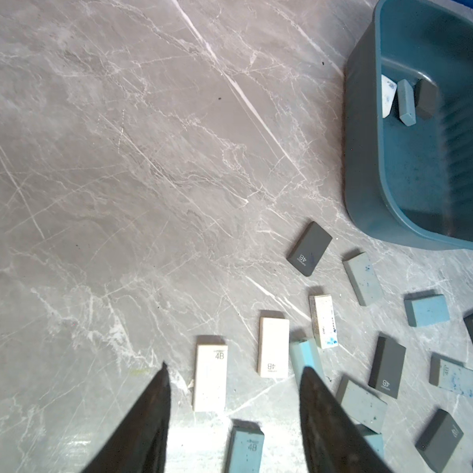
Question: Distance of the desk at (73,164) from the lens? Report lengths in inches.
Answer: About 8.7 inches from the camera.

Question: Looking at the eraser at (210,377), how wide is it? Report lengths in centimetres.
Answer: Looks like 2.4 centimetres.

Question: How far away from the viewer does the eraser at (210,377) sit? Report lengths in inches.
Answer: About 8.1 inches from the camera.

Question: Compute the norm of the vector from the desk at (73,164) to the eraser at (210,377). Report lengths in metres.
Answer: My estimate is 0.196 metres.

